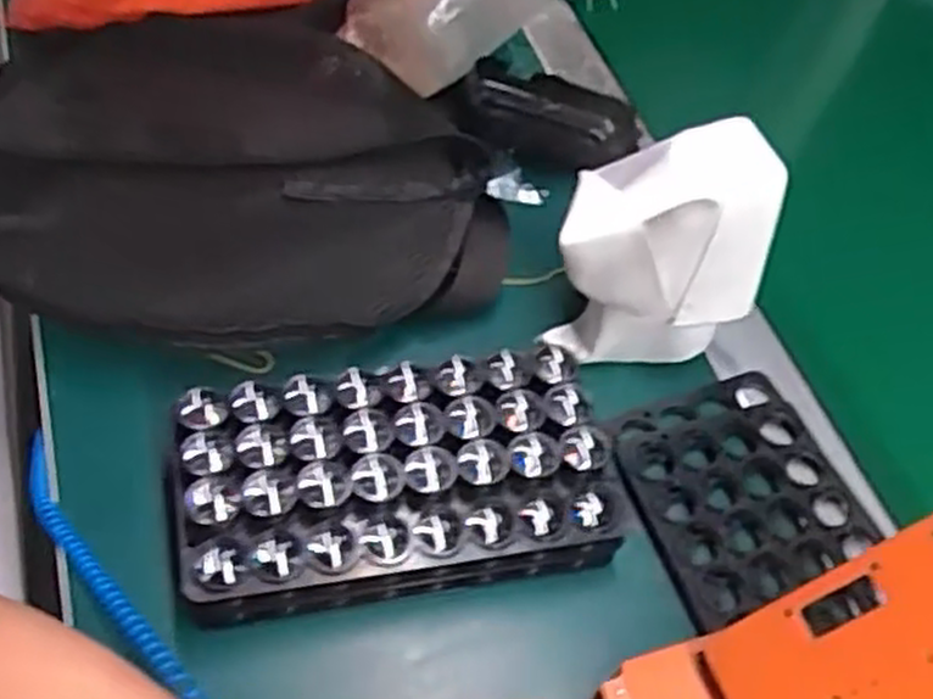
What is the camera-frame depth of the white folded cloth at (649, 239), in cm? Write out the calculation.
Opposite edges: (558, 239), (774, 239)
True size across the view: about 10.7 cm
Size in pixels = 774 - 558 = 216 px
Focal length: about 950 px
Distance = focal length * true size / size in pixels = 950 * 10.7 / 216 = 47.1 cm
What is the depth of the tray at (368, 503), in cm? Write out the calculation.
Opposite edges: (169, 511), (612, 455)
True size across the view: about 20.4 cm
Size in pixels = sqrt((612 - 169)^2 + (511 - 455)^2) = 447 px
Distance = focal length * true size / size in pixels = 950 * 20.4 / 447 = 43.4 cm
